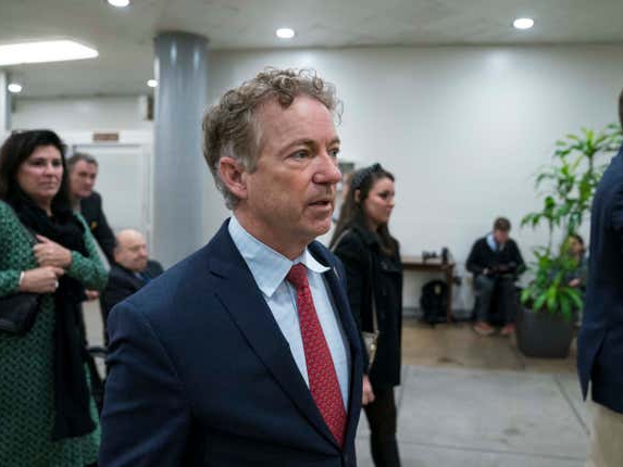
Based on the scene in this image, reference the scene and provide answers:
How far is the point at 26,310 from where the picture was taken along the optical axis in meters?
1.94

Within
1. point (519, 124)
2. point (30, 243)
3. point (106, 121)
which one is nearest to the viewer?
point (30, 243)

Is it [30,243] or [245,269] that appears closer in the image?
[245,269]

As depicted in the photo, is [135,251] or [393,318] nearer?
[393,318]

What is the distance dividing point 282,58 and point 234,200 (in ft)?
22.0

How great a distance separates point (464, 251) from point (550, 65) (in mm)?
2497

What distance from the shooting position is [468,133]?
715 centimetres

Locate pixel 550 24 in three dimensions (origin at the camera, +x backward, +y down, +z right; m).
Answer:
(-6.16, -2.27, 2.60)

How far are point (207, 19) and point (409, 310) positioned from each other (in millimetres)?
4297

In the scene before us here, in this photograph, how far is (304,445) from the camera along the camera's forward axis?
93 cm

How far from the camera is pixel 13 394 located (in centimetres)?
194

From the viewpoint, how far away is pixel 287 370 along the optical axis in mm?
931

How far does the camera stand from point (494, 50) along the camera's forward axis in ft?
23.0

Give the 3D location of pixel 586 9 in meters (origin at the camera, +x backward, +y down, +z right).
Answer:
(-5.69, -2.25, 2.76)

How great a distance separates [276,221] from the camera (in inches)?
40.3

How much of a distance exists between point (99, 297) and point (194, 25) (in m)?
4.20

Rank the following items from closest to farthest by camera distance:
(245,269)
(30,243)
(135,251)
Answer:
(245,269) < (30,243) < (135,251)

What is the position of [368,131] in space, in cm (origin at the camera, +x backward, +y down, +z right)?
(-734, -132, 73)

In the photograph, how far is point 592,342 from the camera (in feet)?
5.91

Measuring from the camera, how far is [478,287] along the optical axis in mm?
6719

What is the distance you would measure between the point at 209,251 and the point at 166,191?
233 inches

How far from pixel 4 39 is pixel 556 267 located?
6909mm

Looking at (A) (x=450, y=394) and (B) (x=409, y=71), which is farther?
(B) (x=409, y=71)
